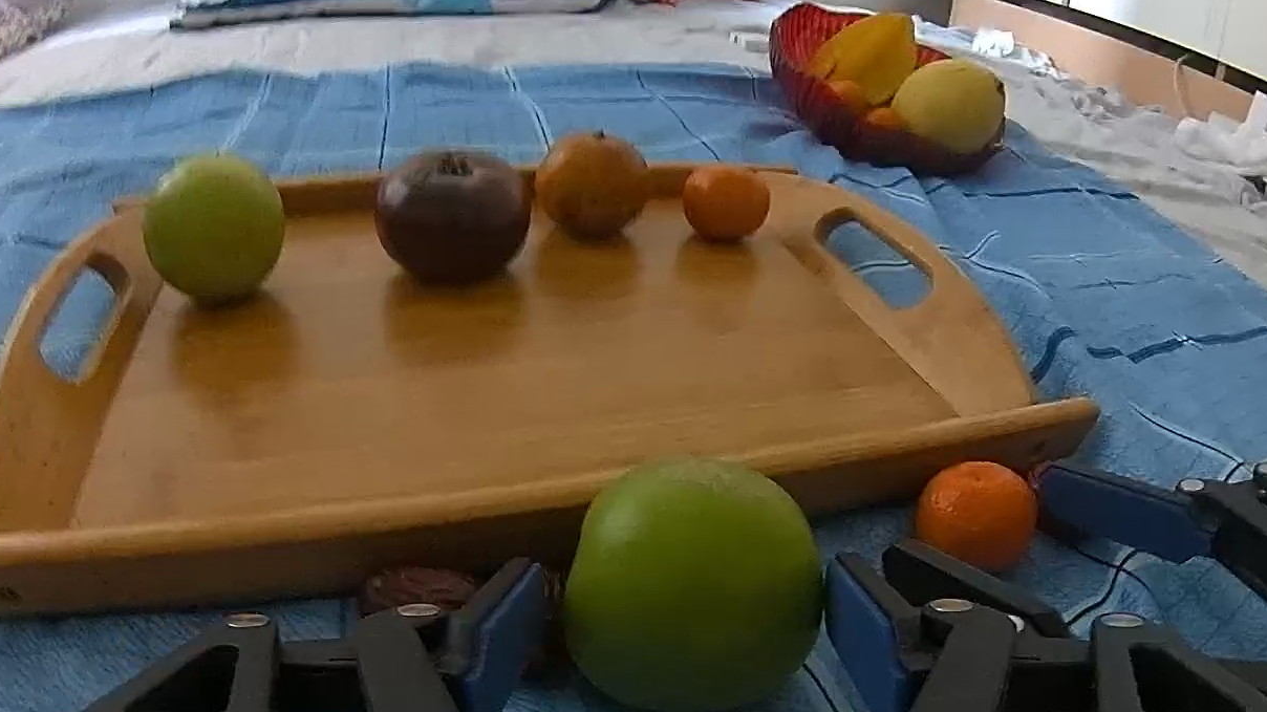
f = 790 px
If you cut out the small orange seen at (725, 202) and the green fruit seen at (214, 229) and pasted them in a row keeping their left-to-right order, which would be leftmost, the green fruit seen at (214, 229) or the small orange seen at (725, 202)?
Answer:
the green fruit
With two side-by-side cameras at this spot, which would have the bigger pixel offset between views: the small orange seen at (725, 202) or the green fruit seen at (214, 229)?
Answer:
the green fruit
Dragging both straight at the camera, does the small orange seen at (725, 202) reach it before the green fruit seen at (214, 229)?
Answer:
no
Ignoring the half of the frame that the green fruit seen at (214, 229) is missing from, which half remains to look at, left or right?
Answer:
left
